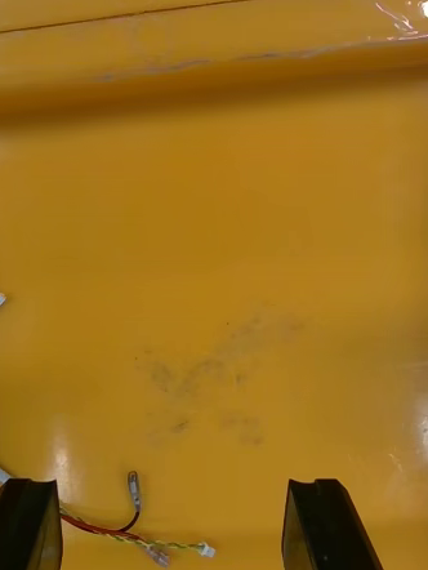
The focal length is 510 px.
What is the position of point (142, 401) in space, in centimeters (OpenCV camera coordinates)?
(-3.5, 5.6, 24.9)

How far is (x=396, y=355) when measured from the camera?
0.807ft

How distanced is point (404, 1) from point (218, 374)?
6.66 inches

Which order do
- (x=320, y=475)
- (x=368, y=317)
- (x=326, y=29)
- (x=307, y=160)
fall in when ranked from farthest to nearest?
(x=320, y=475) → (x=368, y=317) → (x=307, y=160) → (x=326, y=29)

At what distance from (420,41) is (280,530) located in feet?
0.782

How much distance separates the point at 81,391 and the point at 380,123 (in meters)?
0.182

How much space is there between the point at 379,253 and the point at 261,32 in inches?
4.79

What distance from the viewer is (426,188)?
0.221 metres

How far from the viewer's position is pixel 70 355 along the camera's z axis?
24.0cm

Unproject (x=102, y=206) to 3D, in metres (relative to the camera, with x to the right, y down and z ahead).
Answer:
(-0.049, -0.034, 0.218)

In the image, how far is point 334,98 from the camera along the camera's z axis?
0.683ft

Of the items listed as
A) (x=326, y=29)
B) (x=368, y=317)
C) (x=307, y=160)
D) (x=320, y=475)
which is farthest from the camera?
(x=320, y=475)

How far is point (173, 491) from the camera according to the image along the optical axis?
10.48 inches

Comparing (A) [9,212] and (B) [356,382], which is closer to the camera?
(A) [9,212]

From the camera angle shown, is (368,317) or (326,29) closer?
(326,29)

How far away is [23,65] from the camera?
0.140 metres

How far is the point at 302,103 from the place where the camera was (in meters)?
0.208

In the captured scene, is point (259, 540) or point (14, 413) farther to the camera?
point (259, 540)

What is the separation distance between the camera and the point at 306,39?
0.141m

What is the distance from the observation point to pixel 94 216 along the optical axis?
219 millimetres

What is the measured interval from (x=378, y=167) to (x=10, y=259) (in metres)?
0.166

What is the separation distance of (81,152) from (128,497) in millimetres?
175

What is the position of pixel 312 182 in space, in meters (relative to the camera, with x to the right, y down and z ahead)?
(0.042, -0.044, 0.218)
